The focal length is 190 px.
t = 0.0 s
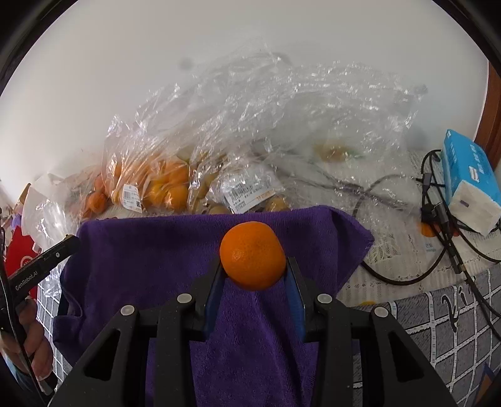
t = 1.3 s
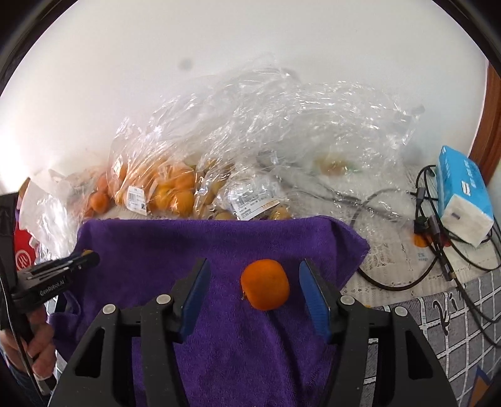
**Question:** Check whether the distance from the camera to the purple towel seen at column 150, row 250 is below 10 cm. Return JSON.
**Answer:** {"value": false}

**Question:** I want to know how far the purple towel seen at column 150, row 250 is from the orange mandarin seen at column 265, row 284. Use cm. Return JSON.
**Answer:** {"value_cm": 15.0}

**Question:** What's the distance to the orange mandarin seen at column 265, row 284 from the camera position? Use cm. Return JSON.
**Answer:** {"value_cm": 13.2}

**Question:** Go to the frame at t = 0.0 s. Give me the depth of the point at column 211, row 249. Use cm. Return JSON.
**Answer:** {"value_cm": 18.1}

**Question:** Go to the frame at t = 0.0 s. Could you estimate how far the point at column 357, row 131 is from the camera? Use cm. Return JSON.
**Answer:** {"value_cm": 17.1}

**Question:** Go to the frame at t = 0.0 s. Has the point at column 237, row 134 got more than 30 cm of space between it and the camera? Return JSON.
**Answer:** {"value": false}

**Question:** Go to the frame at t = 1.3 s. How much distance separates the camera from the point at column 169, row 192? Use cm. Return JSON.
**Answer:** {"value_cm": 23.9}

